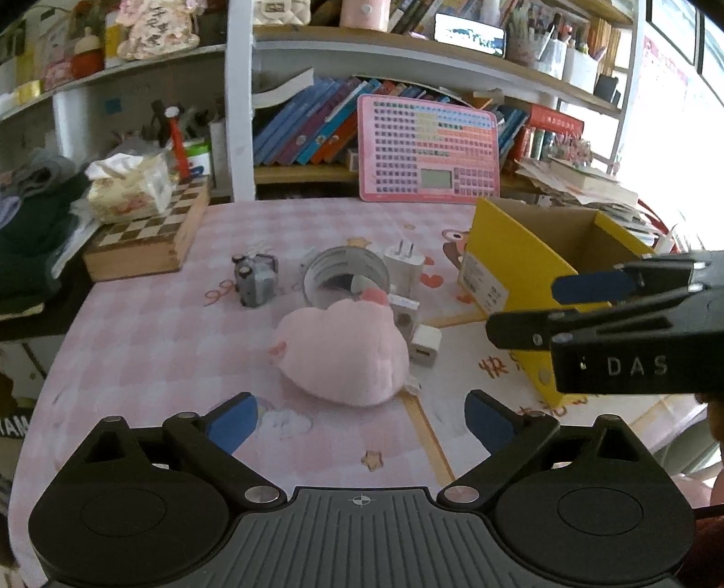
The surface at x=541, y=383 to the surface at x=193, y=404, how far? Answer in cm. 31.1 cm
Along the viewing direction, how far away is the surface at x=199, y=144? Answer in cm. 57.7 cm
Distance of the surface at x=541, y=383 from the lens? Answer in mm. 282 mm
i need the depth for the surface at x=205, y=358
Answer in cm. 28.8 cm
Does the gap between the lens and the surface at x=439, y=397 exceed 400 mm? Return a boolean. false
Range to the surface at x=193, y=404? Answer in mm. 246 mm
